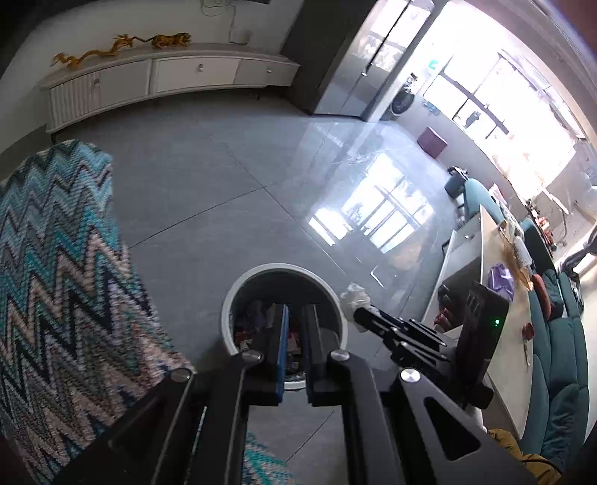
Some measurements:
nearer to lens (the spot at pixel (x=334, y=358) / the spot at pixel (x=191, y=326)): the spot at pixel (x=334, y=358)
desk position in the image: (x=491, y=241)
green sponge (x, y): green sponge not visible
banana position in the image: not found
